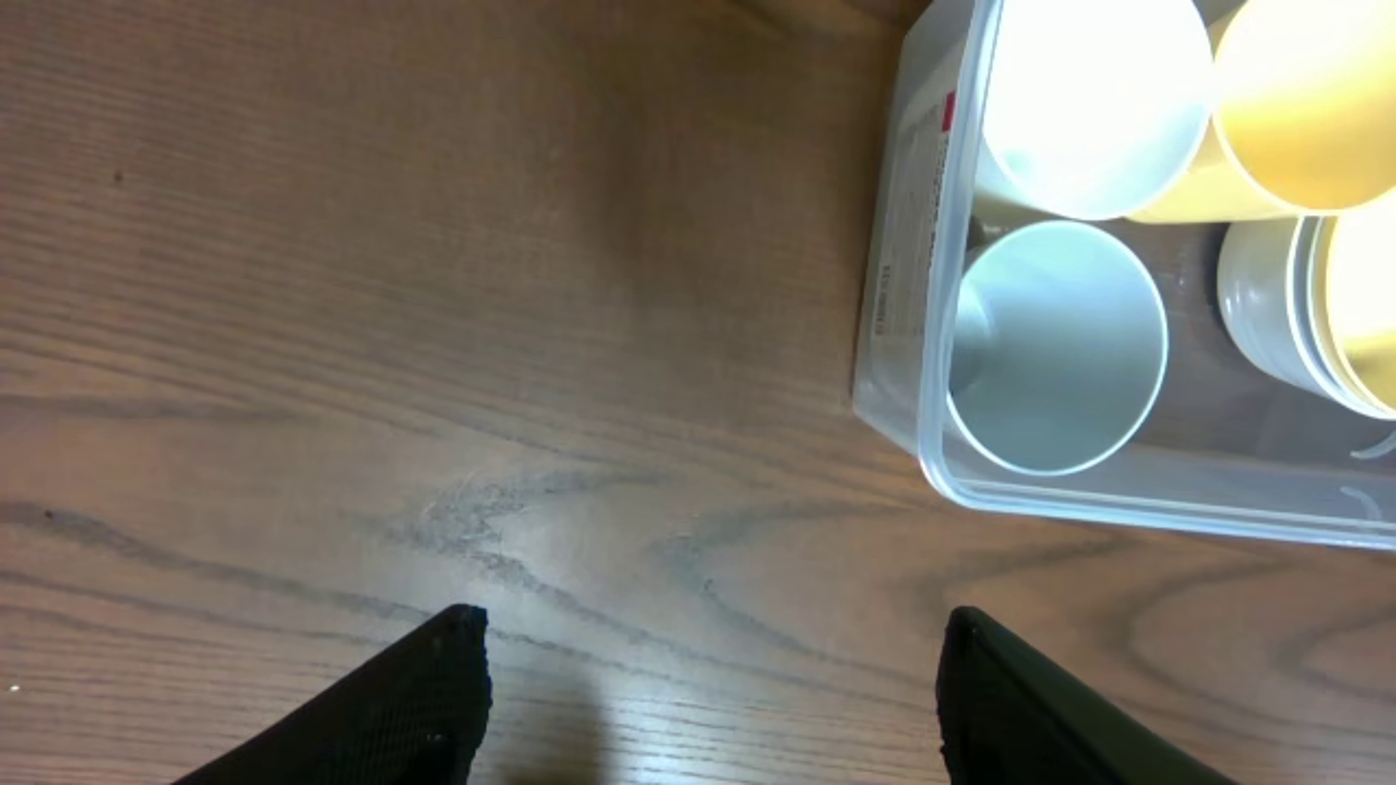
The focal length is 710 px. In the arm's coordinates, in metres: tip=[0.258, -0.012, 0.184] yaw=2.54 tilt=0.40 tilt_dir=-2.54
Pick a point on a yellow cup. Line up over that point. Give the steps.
Yellow cup: pixel (1296, 155)
Where the gripper would land: (627, 433)
Error right in the picture: about 0.221 m
Error up in the picture: about 0.104 m
Picture right, in the arm's axes = (cos(yaw), sin(yaw)) = (cos(2.54), sin(2.54)) = (-0.824, 0.566)
Picture up, in the arm's axes = (-sin(yaw), cos(yaw)) = (-0.566, -0.824)
Move = error right * picture right + error up * picture up = 0.221 * (-0.824, 0.566) + 0.104 * (-0.566, -0.824) = (-0.241, 0.039) m
Goal = tip + move = (0.258, -0.012) + (-0.241, 0.039) = (0.017, 0.027) m
Distance to move = sqrt((-0.241)^2 + 0.039^2) = 0.244 m
Lined up before moving (within 0.02 m)? 0.244 >= 0.02, so no
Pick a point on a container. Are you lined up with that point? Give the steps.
Container: pixel (1253, 461)
Where the gripper would land: (627, 433)
Error right in the picture: about 0.290 m
Error up in the picture: about -0.014 m
Picture right, in the arm's axes = (cos(yaw), sin(yaw)) = (cos(2.54), sin(2.54)) = (-0.824, 0.566)
Picture up, in the arm's axes = (-sin(yaw), cos(yaw)) = (-0.566, -0.824)
Move = error right * picture right + error up * picture up = 0.290 * (-0.824, 0.566) + (-0.014) * (-0.566, -0.824) = (-0.231, 0.176) m
Goal = tip + move = (0.258, -0.012) + (-0.231, 0.176) = (0.027, 0.164) m
Distance to move = sqrt((-0.231)^2 + 0.176^2) = 0.290 m
Lined up (within 0.02 m)? 0.290 >= 0.02, so no
